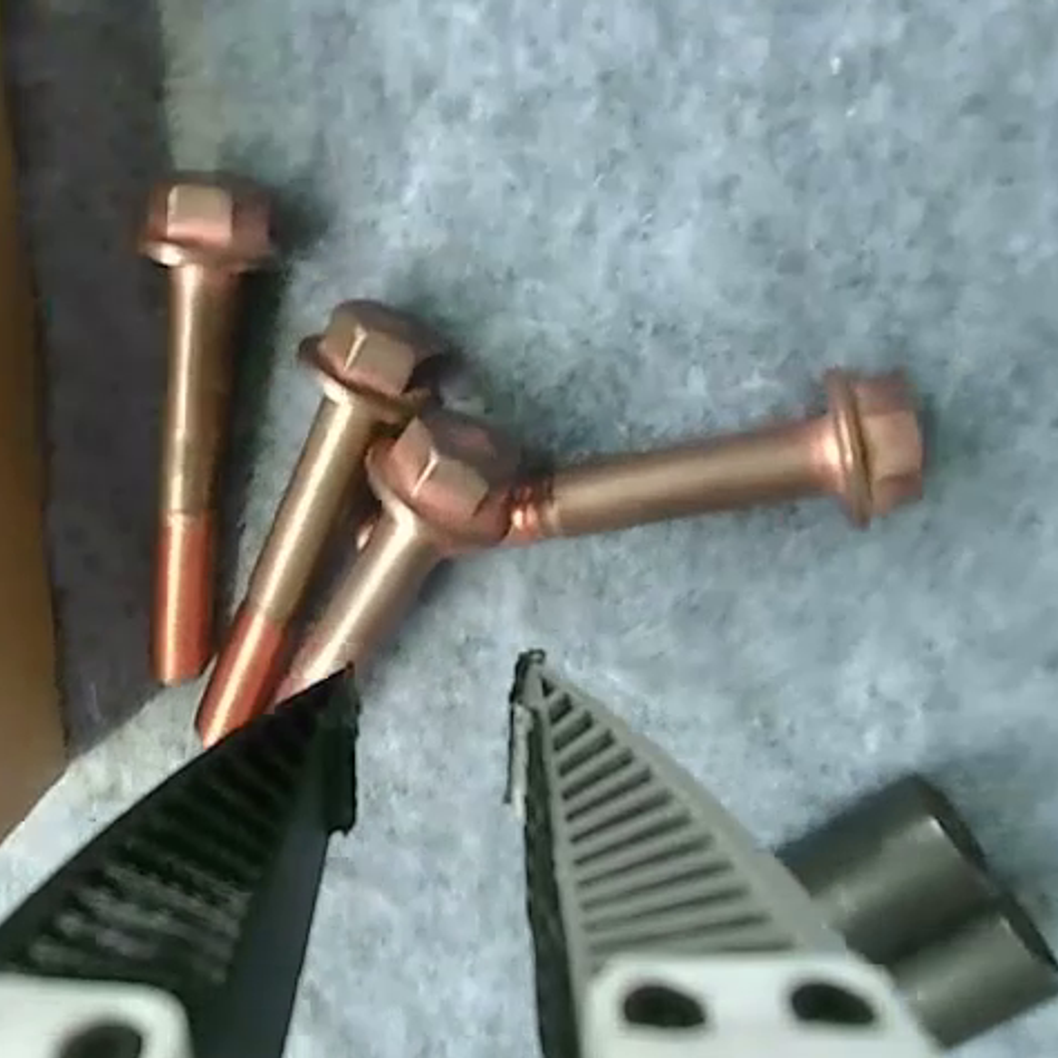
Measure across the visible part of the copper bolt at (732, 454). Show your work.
Physical size ≈ 4.1 cm
Edges: (584, 462), (920, 444)
Size in pixels = √((920 − 584)² + (462 − 444)²) = 336 px
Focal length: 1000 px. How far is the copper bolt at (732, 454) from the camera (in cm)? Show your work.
Depth = focal length × physical size / size in pixels = 1000 × 4.1 / 336 = 12.2 cm
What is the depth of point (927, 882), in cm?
13.5
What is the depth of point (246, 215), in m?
0.128
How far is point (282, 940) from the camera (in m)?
0.098
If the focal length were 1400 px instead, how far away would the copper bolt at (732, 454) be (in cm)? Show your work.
Depth = focal length × physical size / size in pixels = 1400 × 4.1 / 336 = 17.1 cm
